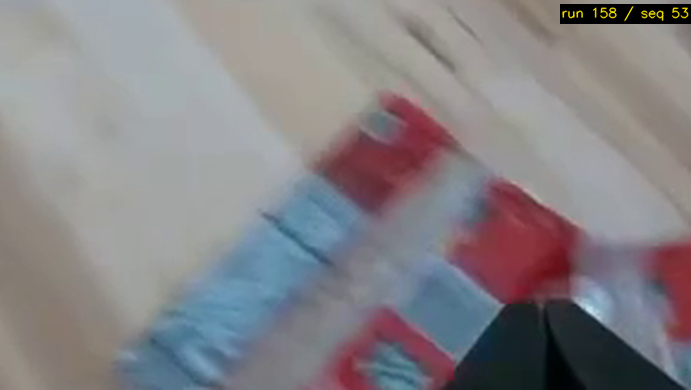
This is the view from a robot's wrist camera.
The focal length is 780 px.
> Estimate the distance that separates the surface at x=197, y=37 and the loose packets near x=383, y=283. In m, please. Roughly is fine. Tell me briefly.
Looks like 0.15 m.
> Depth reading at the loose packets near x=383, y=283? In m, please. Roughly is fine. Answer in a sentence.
It's roughly 0.32 m from the lens.
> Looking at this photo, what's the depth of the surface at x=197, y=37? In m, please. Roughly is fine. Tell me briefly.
Around 0.37 m.
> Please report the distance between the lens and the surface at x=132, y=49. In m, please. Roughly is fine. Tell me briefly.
About 0.37 m.
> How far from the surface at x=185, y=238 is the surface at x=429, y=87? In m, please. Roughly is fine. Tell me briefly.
0.13 m
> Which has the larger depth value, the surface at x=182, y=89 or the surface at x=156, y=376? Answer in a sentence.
The surface at x=182, y=89 is more distant.
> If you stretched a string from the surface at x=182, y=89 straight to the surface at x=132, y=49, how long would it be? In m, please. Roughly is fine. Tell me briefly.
Somewhere around 0.03 m.
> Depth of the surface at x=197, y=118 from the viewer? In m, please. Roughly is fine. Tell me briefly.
0.36 m, roughly.
